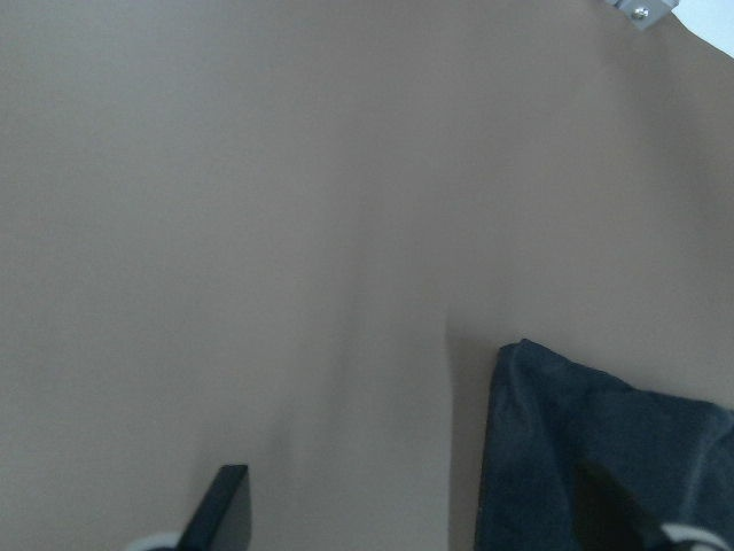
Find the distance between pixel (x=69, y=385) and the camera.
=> Roughly 18.5 cm from the viewpoint.
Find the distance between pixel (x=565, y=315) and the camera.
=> Roughly 28.2 cm from the viewpoint.
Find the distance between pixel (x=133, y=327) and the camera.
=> Roughly 19.7 cm from the viewpoint.
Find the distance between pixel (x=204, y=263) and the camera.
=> Roughly 21.3 cm from the viewpoint.
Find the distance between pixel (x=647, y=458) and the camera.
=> Roughly 24.8 cm from the viewpoint.
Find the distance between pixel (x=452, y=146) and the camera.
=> Roughly 27.7 cm from the viewpoint.
